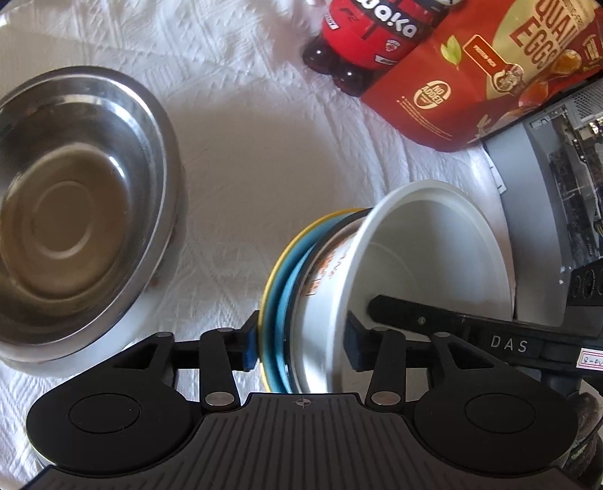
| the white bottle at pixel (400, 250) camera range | no white bottle in this image |
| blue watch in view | no |
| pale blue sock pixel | no pale blue sock visible |
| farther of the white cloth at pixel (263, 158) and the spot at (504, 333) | the white cloth at pixel (263, 158) |
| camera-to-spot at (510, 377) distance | 56 mm |
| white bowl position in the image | (433, 264) |
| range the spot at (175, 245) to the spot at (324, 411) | 157 mm |
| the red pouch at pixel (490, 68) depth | 184 mm |
